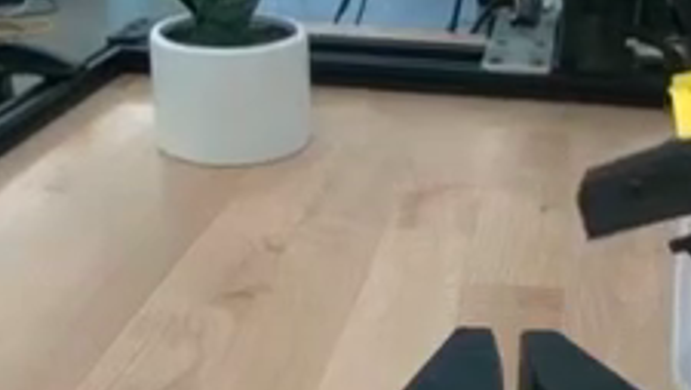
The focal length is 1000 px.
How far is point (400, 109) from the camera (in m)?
0.691
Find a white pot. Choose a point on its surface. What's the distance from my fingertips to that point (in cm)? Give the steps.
Where the fingertips would meet: at (517, 383), depth: about 11.0 cm
White pot: at (228, 93), depth: about 58.0 cm
Forward = object depth - fingertip depth = 58.0 - 11.0 = 47.0 cm
Right of the fingertips: about -12.5 cm
Down from the fingertips: about -8.6 cm
Total distance = sqrt(forward^2 + right^2 + down^2) = sqrt(47.0^2 + (-12.5)^2 + (-8.6)^2) = 49.4 cm
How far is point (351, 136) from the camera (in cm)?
64.6
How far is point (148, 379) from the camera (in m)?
0.396
